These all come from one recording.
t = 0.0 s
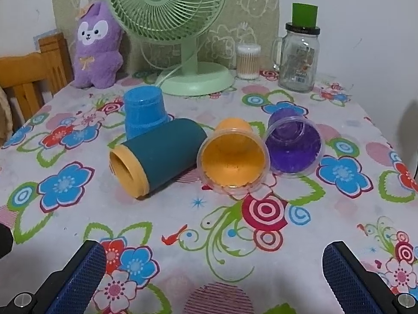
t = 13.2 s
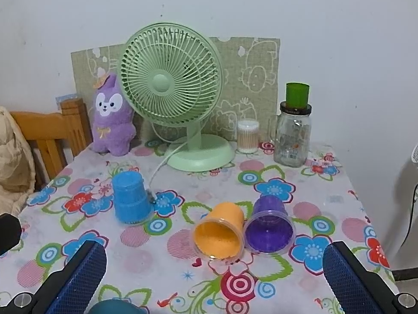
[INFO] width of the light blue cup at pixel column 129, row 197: 6 cm
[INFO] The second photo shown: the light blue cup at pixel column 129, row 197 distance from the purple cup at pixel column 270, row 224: 24 cm
